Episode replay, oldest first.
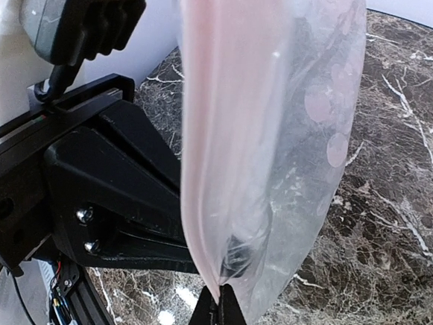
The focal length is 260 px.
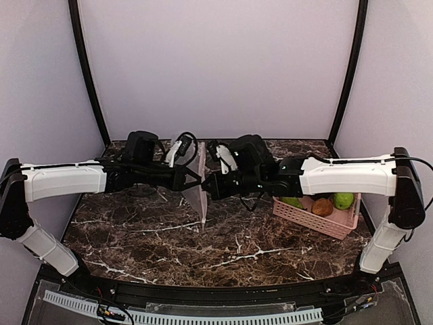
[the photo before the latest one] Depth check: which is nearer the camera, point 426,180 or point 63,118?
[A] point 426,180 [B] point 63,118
[B] point 63,118

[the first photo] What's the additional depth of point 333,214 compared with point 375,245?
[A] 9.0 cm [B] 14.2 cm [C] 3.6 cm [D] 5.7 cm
[C] 3.6 cm

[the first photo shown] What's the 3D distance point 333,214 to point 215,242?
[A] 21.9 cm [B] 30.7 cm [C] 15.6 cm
[A] 21.9 cm

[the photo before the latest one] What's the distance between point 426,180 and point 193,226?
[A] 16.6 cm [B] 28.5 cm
[B] 28.5 cm

